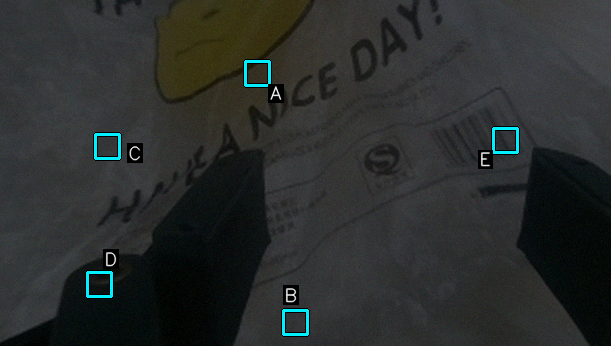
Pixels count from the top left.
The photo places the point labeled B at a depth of 13.7 centimetres.
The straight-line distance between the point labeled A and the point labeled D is 11.5 centimetres.
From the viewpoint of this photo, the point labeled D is 6.8 centimetres away.
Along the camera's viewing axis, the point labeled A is 16.9 centimetres out.
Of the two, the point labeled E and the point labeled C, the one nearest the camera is the point labeled E.
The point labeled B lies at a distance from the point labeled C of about 9.8 centimetres.
